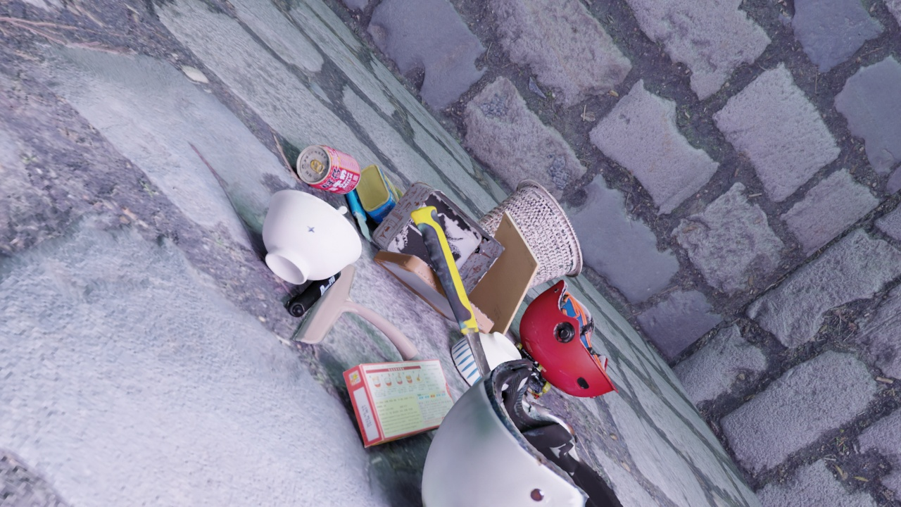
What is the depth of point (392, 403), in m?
0.673
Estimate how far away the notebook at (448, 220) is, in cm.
121.3
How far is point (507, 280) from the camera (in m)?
1.072
